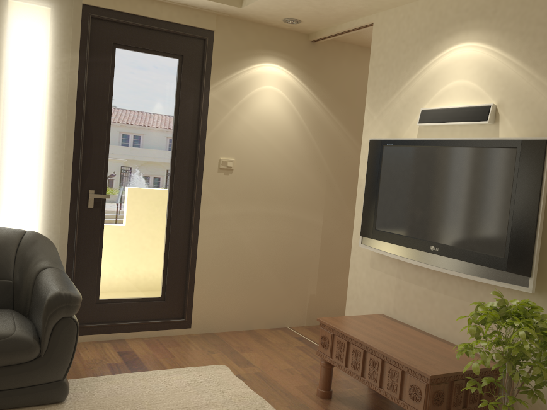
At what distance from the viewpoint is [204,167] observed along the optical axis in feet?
14.8

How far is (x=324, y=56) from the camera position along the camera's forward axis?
4949 mm

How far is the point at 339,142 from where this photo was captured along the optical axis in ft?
16.8

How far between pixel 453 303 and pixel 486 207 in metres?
0.66

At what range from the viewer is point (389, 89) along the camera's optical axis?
3879 mm

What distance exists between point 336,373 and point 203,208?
1648mm

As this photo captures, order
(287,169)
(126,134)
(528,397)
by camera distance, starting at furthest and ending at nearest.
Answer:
1. (287,169)
2. (126,134)
3. (528,397)

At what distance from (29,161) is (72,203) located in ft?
1.37

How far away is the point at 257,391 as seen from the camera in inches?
140

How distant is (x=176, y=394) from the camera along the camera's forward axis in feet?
11.1

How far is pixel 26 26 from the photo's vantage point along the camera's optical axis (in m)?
3.78

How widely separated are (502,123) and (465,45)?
0.57m

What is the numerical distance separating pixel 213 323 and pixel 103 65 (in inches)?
88.1

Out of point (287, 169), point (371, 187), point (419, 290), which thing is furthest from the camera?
point (287, 169)

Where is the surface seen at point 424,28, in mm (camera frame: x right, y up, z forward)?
(973, 1137, 3608)

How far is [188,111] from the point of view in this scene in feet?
14.5

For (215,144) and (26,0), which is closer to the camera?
(26,0)

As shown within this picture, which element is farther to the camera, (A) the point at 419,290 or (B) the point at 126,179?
(B) the point at 126,179

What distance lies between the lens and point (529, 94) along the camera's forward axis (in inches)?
115

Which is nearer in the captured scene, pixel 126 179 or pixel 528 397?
pixel 528 397

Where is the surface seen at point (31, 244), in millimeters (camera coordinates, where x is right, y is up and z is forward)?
(-1581, -256, 3646)

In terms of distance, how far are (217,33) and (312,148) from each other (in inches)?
50.9

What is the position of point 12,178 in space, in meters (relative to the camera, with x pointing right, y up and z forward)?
(-1.80, 0.18, 3.83)
